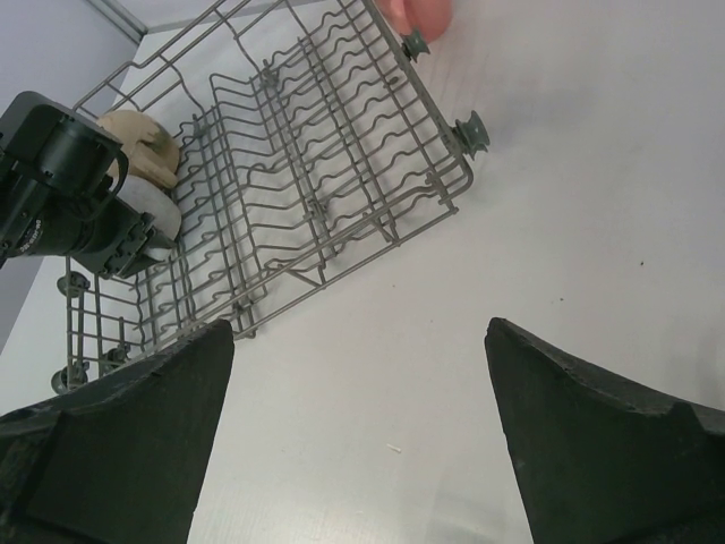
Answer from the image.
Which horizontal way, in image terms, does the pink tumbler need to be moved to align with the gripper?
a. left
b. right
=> a. left
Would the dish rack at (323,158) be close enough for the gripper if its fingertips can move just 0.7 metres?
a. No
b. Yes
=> b. Yes
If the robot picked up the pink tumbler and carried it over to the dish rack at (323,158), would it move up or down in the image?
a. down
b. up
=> a. down
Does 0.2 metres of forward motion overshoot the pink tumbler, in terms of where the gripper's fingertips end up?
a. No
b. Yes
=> a. No
